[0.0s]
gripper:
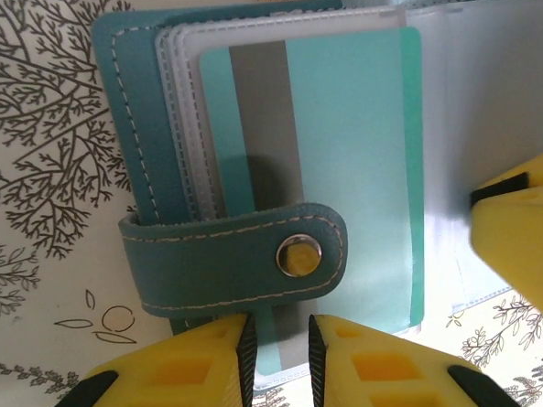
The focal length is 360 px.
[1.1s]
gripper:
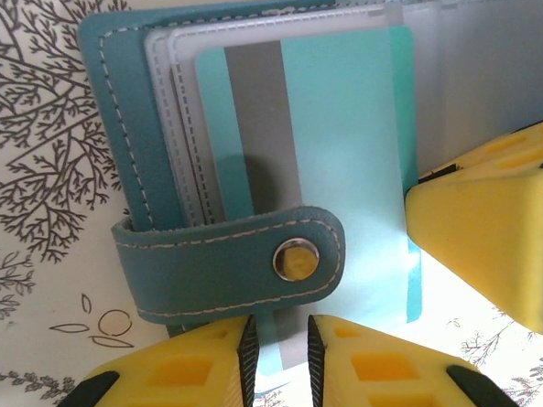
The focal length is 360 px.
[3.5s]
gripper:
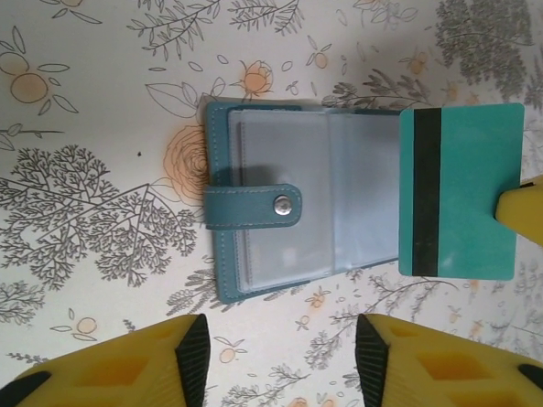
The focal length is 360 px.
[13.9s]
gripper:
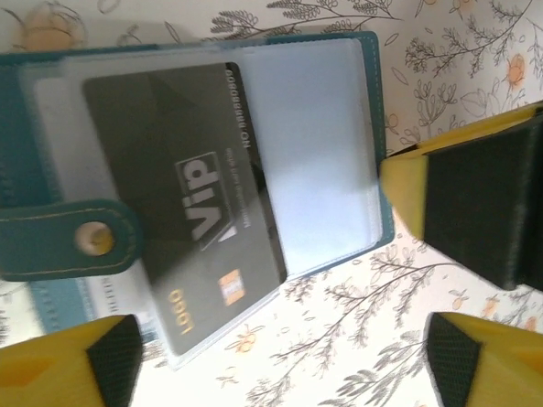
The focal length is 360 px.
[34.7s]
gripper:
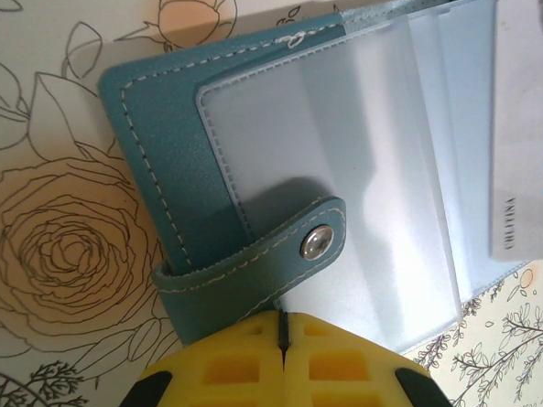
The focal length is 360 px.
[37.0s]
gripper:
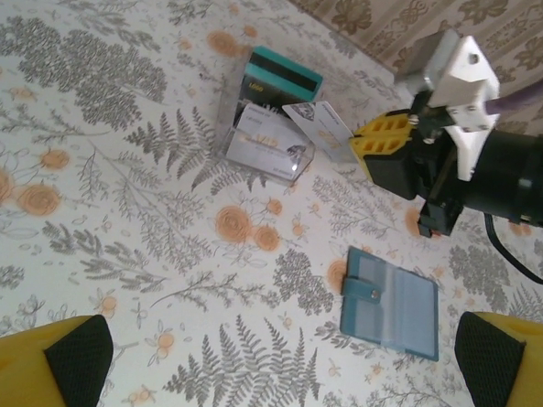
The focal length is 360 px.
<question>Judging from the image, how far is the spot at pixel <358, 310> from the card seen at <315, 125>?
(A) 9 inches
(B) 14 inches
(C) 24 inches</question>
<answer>A</answer>
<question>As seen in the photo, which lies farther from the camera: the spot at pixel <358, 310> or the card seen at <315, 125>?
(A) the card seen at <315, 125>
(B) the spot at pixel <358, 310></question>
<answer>B</answer>
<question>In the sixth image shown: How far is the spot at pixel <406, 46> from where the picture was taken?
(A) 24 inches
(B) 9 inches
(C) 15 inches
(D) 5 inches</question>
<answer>A</answer>
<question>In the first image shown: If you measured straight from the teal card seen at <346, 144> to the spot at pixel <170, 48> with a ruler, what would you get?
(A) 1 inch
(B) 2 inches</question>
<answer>B</answer>
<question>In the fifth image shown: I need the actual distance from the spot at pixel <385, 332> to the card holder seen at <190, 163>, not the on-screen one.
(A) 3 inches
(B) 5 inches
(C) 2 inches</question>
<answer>A</answer>
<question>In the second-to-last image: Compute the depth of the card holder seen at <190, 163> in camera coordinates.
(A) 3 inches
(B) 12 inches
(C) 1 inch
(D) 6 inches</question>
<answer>A</answer>
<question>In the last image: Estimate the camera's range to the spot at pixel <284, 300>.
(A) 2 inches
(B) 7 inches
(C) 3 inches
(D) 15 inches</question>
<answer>D</answer>
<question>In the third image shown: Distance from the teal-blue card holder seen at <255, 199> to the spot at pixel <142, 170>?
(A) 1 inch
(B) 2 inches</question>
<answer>B</answer>
